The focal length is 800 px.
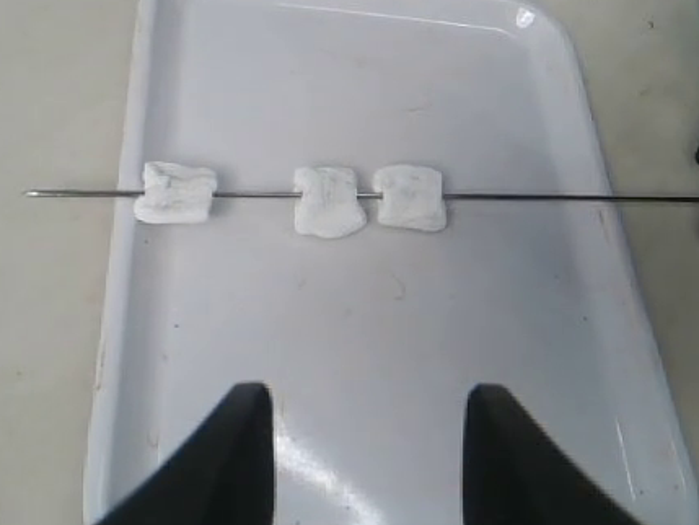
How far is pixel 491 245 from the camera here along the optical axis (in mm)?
314

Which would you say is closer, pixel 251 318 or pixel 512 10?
pixel 251 318

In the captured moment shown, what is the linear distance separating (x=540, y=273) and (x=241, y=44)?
0.156 meters

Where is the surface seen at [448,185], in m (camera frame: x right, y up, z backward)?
(0.041, 0.032, -0.325)

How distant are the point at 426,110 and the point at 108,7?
5.51 inches

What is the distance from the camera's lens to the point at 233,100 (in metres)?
0.322

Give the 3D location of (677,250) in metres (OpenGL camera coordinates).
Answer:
(0.137, 0.005, -0.334)

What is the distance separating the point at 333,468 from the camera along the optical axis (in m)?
0.257

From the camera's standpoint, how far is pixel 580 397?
0.948ft

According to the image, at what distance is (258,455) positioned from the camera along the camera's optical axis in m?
0.107

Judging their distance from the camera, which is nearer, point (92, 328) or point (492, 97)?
point (92, 328)

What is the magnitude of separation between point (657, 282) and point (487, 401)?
23.9cm

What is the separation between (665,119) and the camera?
373mm

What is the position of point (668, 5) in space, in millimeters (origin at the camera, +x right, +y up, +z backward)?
(168, 135, -416)

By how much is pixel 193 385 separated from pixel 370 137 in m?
0.127

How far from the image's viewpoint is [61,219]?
0.925 feet

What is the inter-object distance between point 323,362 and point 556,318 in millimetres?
93

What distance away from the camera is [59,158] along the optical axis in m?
0.293

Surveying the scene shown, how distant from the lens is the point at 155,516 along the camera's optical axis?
8.2 centimetres

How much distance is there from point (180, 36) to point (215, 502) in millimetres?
278

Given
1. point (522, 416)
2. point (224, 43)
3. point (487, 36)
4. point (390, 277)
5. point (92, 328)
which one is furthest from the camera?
point (487, 36)

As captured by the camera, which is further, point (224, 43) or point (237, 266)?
point (224, 43)

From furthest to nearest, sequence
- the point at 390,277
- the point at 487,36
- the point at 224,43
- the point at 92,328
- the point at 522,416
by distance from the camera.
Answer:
1. the point at 487,36
2. the point at 224,43
3. the point at 390,277
4. the point at 92,328
5. the point at 522,416
